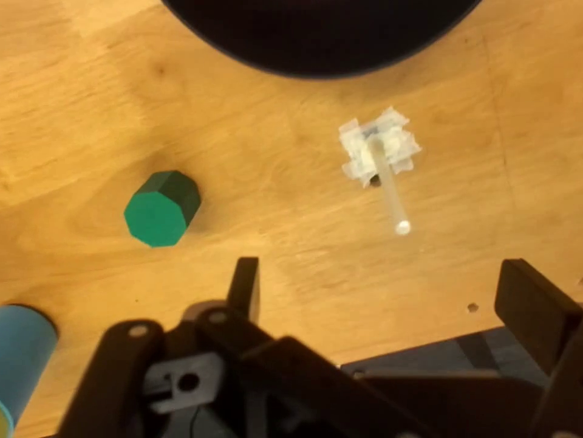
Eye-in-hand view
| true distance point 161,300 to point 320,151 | 17.1 cm |
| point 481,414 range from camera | 8.5 cm |
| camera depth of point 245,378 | 9.5 cm |
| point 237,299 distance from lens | 12.6 cm |
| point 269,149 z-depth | 28.5 cm |
